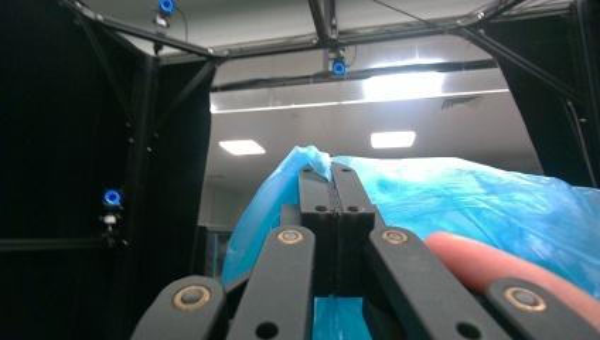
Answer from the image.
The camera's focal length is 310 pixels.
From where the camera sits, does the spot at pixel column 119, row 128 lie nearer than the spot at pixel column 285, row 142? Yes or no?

yes

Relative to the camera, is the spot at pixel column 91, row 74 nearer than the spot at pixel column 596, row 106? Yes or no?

no

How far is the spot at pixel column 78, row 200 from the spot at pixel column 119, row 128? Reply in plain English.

The spot at pixel column 78, row 200 and the spot at pixel column 119, row 128 are 0.40 m apart.

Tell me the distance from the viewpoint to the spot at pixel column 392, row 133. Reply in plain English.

From the viewpoint of this photo, the spot at pixel column 392, row 133 is 4.31 m away.

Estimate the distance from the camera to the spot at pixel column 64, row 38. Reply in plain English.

From where the picture was taken, the spot at pixel column 64, row 38 is about 1.26 m away.

